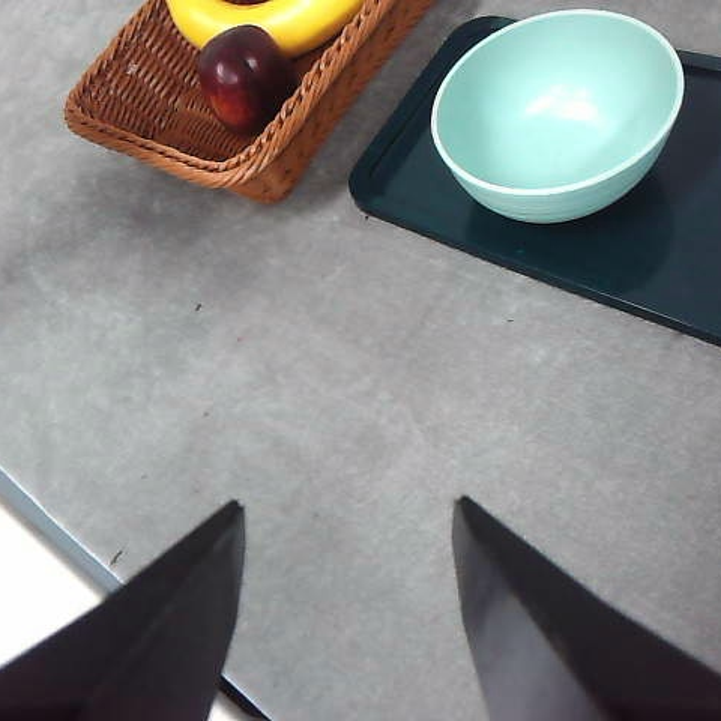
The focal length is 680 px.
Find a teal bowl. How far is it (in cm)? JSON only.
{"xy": [552, 119], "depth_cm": 39.2}
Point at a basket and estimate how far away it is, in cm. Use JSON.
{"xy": [138, 104], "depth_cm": 50.2}
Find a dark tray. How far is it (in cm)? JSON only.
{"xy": [705, 251], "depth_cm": 33.6}
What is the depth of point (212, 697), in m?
0.104
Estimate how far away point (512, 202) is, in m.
0.332
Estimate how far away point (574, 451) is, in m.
0.318
